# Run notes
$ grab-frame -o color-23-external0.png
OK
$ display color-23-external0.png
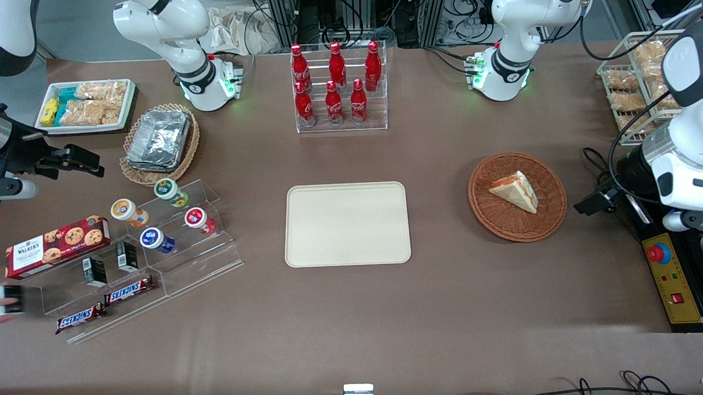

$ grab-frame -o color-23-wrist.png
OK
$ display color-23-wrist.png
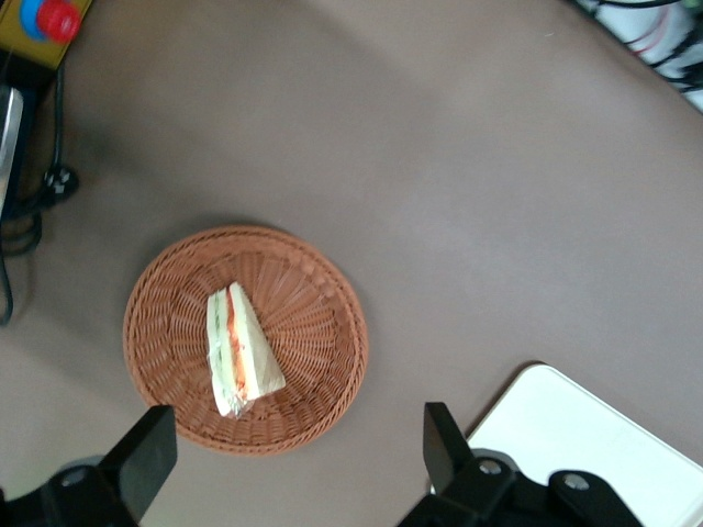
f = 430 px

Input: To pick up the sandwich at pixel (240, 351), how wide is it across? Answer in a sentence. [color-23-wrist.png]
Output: It measures about 2.9 in.
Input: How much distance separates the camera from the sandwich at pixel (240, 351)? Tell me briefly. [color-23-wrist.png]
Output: Estimated at 18.6 in.
